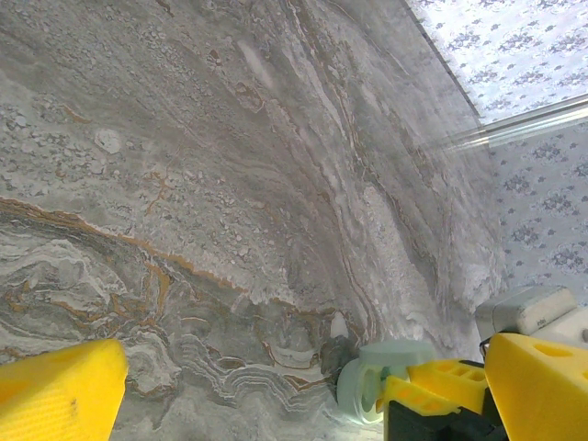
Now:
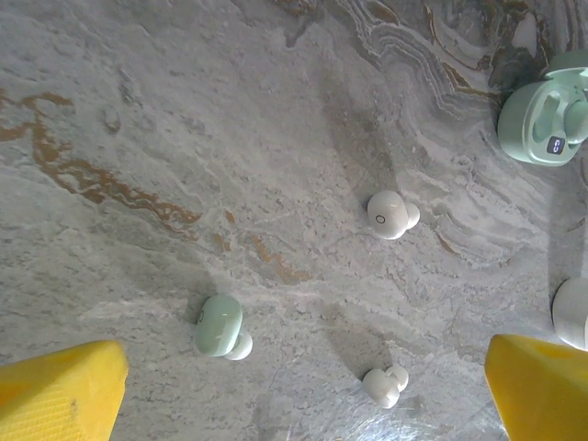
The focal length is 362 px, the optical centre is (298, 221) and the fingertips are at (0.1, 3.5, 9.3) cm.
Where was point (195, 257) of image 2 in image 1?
out of view
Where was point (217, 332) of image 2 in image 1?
out of view
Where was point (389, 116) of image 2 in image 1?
[248, 440]
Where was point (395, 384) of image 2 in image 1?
out of view
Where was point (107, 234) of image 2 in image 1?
out of view
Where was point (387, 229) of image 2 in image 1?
out of view
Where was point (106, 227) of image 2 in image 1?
out of view
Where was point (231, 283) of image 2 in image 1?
out of view
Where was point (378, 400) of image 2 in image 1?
out of view
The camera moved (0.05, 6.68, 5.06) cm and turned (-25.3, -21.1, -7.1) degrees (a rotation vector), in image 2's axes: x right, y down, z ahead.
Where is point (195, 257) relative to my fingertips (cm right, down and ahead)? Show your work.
Same point in image 1: out of view, so can't triangulate
Depth by eye ≈ 12.5 cm
Right of the camera = (x - centre x) * depth / focal length = (195 - 298) * 12.5 / 362 = -3.6 cm
Down from the camera = (y - centre y) * depth / focal length = (257 - 221) * 12.5 / 362 = 1.2 cm
From the fingertips = (right, down, depth) - fingertips = (-3.6, 1.2, 12.5) - (0.1, 3.5, 9.3) = (-3.7, -2.3, 3.2) cm
Between the fingers? no
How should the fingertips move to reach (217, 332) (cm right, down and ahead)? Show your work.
Same point in image 1: out of view, so can't triangulate
Depth by eye ≈ 12.4 cm
Right of the camera = (x - centre x) * depth / focal length = (217 - 298) * 12.4 / 362 = -2.8 cm
Down from the camera = (y - centre y) * depth / focal length = (332 - 221) * 12.4 / 362 = 3.8 cm
From the fingertips = (right, down, depth) - fingertips = (-2.8, 3.8, 12.4) - (0.1, 3.5, 9.3) = (-2.9, 0.3, 3.1) cm
Between the fingers? no
